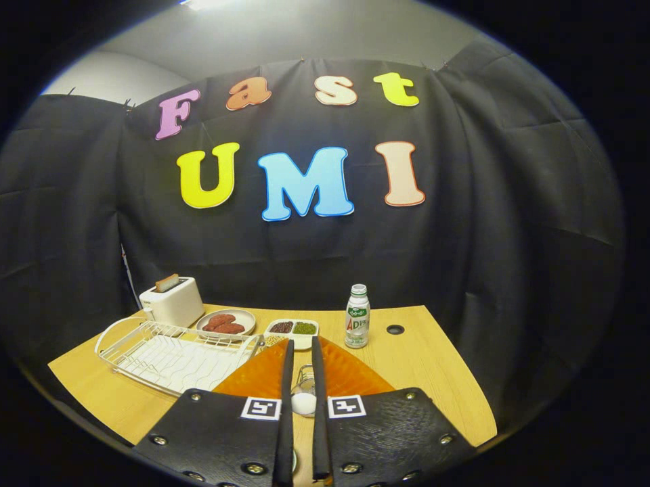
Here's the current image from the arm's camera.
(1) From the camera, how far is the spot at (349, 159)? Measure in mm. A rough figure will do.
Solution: 771 mm
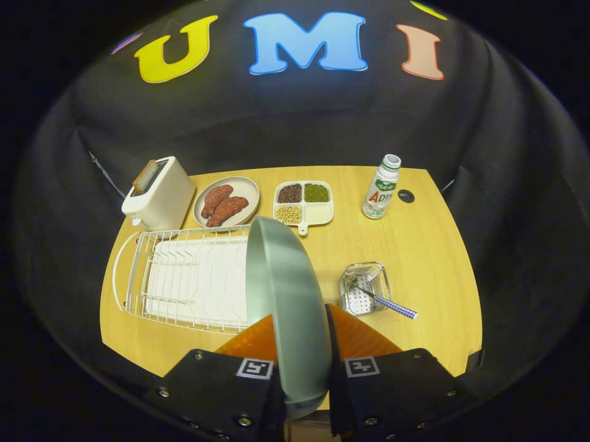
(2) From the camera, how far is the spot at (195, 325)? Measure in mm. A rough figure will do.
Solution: 357 mm
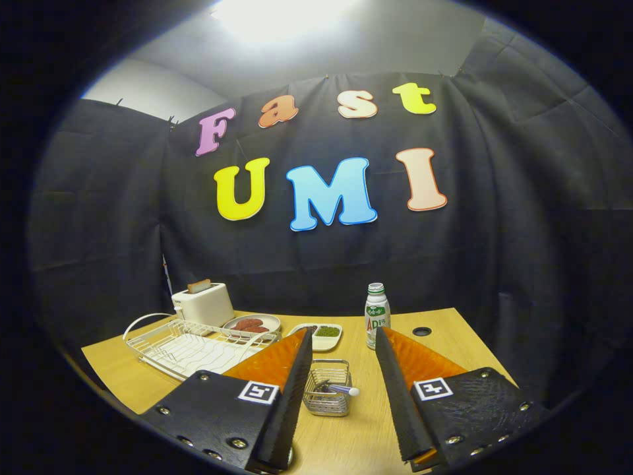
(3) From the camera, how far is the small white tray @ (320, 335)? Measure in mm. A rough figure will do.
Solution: 552 mm
